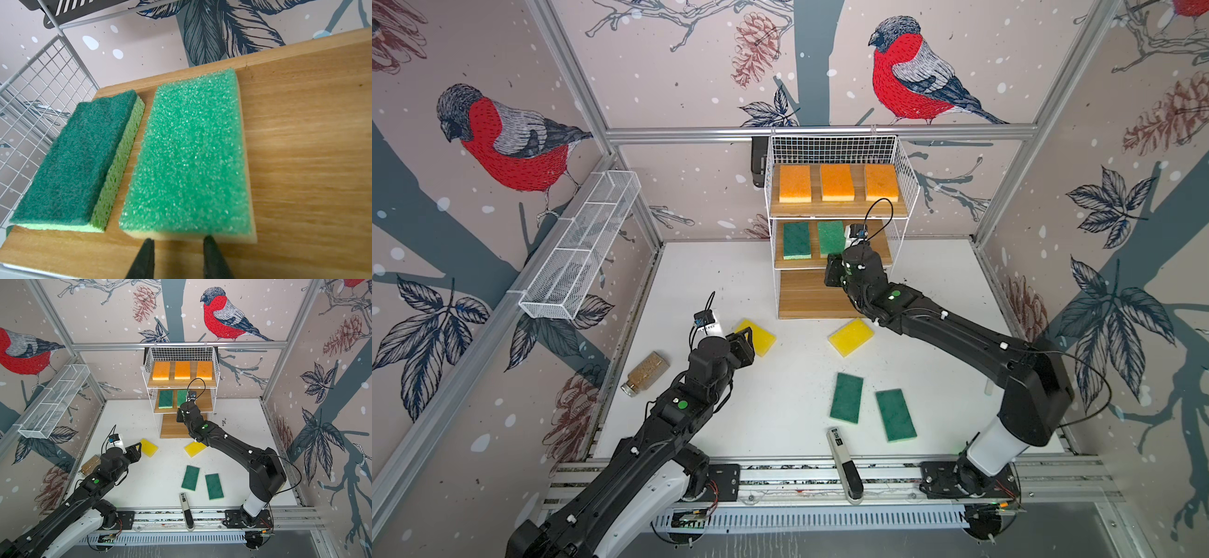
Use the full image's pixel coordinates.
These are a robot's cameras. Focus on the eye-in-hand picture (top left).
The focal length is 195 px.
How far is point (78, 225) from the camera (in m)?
0.120
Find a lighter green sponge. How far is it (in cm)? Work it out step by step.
Position in the image: (190, 157)
Edge pixels: (134, 168), (245, 155)
Apparent span = √((245 - 134)² + (168 - 155)²) = 112 px
Actual span ≈ 6.7 cm
Distance from the camera = focal length · actual span / apparent span = 195 · 6.7 / 112 = 11.7 cm
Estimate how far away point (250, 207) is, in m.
0.090
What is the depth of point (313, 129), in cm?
12.2
